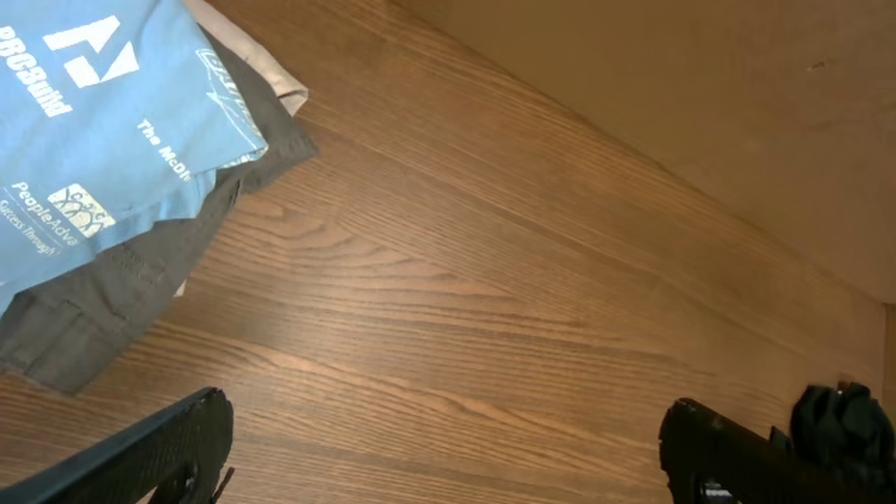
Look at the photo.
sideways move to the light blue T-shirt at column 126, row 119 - 20.6 cm to the left.
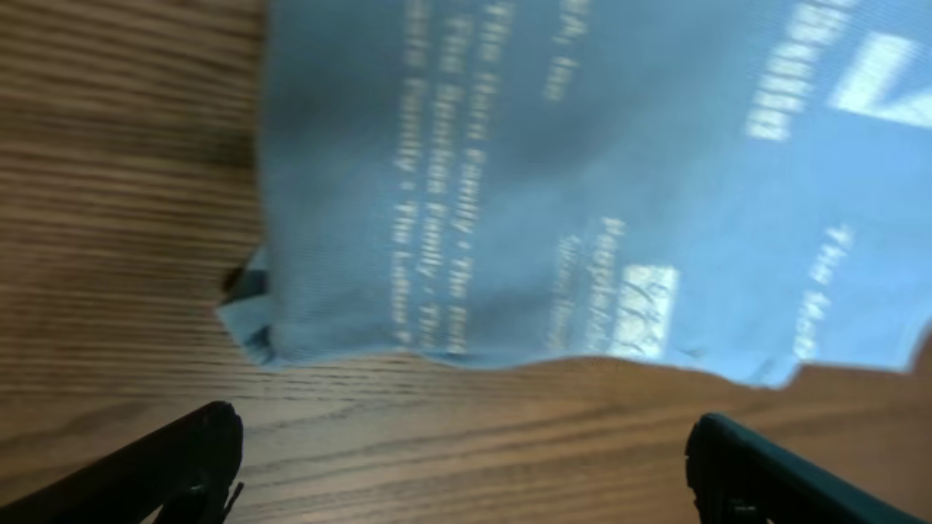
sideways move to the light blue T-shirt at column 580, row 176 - 3.5 cm to the right.
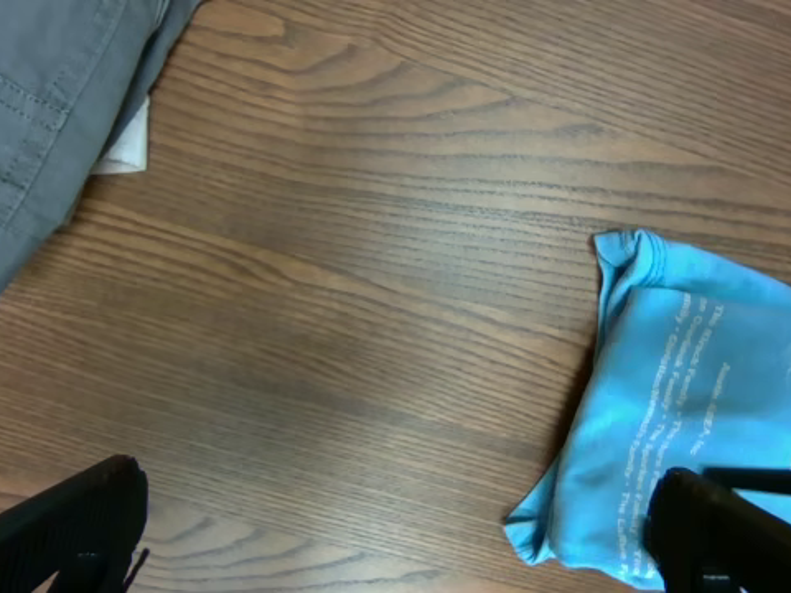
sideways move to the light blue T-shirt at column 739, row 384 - 18.8 cm to the right.
